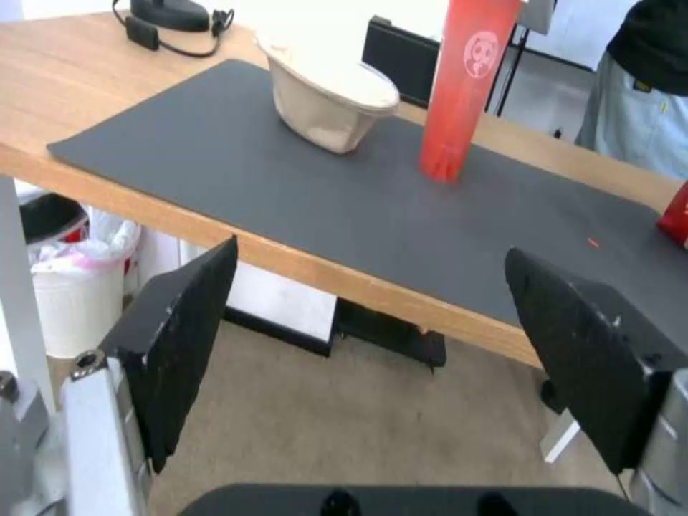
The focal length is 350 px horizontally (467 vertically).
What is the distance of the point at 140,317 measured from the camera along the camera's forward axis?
90mm

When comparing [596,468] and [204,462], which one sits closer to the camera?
[204,462]

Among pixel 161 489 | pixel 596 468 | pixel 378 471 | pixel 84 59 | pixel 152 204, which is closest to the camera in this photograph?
pixel 152 204

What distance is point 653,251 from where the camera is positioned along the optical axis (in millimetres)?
470

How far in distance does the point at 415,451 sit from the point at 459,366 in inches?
15.32

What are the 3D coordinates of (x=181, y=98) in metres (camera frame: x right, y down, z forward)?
(-0.193, -0.144, 0.418)

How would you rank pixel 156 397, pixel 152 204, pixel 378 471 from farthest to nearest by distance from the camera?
pixel 378 471 > pixel 152 204 > pixel 156 397

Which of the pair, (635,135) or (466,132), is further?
(635,135)

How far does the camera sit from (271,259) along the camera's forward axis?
285mm

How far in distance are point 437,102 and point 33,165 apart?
0.394 metres

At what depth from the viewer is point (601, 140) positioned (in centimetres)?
119.7

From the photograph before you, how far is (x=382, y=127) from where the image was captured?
547 mm

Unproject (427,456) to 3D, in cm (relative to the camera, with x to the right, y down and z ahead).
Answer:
(26.1, 45.7, 108.2)

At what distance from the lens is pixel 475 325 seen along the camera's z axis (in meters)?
0.285

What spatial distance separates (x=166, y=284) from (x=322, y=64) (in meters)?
0.458

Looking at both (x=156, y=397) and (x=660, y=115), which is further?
(x=660, y=115)

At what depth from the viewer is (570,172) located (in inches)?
25.51

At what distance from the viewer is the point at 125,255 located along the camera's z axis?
3.081ft

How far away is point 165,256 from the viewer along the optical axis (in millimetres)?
1117

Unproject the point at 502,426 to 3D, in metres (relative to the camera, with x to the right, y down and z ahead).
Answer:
(0.559, 0.441, 1.229)

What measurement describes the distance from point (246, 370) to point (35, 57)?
866mm

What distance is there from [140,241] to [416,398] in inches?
39.04

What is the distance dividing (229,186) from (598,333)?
0.964 ft
